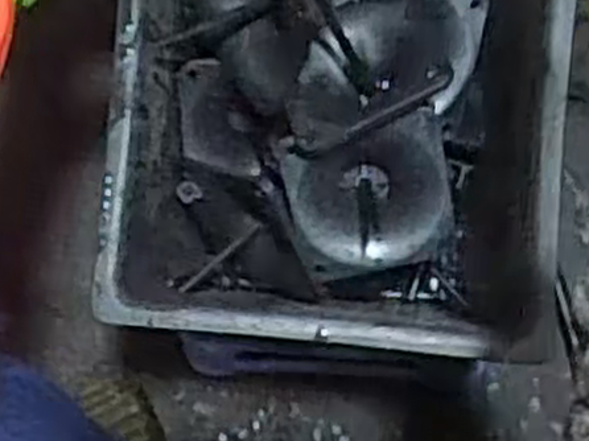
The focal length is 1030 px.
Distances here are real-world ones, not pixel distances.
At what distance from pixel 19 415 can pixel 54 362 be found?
0.58 m

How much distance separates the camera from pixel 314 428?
40.74 inches

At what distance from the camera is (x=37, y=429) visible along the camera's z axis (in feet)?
1.60

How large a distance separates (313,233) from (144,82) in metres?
0.13

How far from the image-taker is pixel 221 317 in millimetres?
551

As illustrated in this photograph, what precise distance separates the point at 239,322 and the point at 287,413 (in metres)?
0.51

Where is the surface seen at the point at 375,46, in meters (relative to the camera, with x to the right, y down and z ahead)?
(0.047, -0.100, 0.614)

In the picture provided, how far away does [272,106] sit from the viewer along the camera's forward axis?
0.61 metres

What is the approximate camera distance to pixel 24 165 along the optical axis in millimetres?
1087

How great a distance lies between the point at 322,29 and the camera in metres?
0.60

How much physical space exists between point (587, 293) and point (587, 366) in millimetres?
24

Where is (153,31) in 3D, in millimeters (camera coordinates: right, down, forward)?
(-77, -103, 580)

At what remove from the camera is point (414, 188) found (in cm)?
61.1

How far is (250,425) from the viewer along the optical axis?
3.411ft

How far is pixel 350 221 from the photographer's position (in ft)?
2.02

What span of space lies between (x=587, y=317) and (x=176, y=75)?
0.35 meters

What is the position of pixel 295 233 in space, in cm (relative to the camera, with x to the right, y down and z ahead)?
(0.0, 0.8, 60.6)

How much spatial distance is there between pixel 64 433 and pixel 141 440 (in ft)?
1.72
